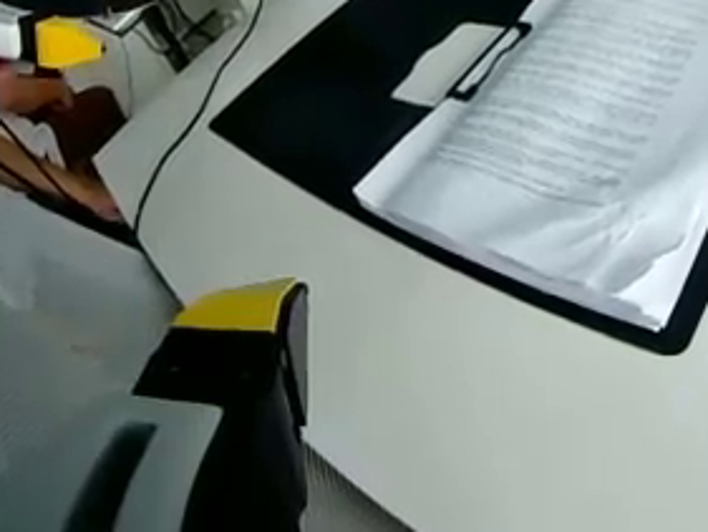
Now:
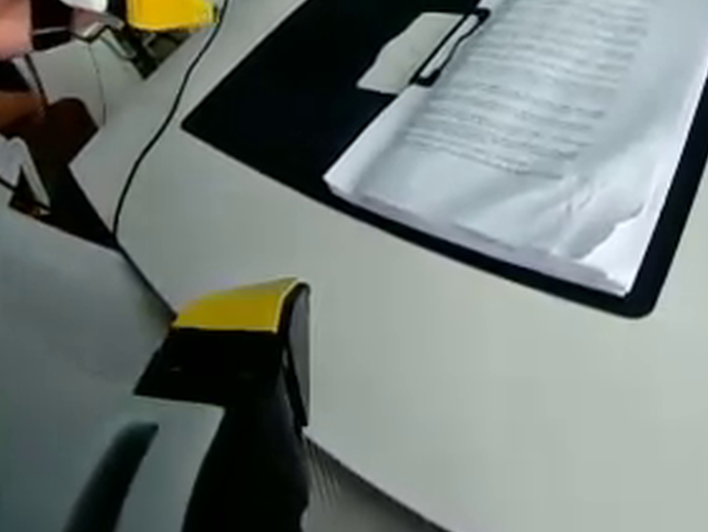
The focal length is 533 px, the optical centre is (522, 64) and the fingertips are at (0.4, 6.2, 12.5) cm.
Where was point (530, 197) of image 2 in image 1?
[567, 225]
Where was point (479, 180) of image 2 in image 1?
[515, 203]
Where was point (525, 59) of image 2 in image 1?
[566, 78]
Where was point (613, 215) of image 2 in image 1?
[652, 248]
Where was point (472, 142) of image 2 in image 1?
[508, 163]
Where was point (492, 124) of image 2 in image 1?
[530, 146]
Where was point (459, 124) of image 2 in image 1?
[496, 144]
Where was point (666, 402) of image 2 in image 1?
[697, 443]
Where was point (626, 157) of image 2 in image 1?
[667, 187]
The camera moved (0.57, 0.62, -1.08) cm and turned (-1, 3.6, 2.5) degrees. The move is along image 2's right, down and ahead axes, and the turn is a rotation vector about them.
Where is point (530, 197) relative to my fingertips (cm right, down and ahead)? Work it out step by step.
In image 1: (567, 225)
Lens distortion: too large to triangulate
Depth by eye ≈ 28.4 cm
Right of the camera ≈ 0.5 cm
Down from the camera ≈ 7.3 cm
Offset = (right, down, depth) - fingertips = (0.5, 7.3, 28.4) - (0.4, 6.2, 12.5) = (0.1, 1.1, 15.9) cm
Between the fingers? no
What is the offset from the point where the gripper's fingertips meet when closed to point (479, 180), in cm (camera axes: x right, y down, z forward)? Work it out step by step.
In image 1: (515, 203)
Lens distortion: too large to triangulate
Depth by eye ≈ 30.6 cm
Right of the camera = (x - centre x) · depth / focal length = (479 - 522) · 30.6 / 533 = -2.5 cm
Down from the camera = (y - centre y) · depth / focal length = (180 - 64) · 30.6 / 533 = 6.7 cm
Offset = (right, down, depth) - fingertips = (-2.5, 6.7, 30.6) - (0.4, 6.2, 12.5) = (-2.9, 0.5, 18.1) cm
Between the fingers? no
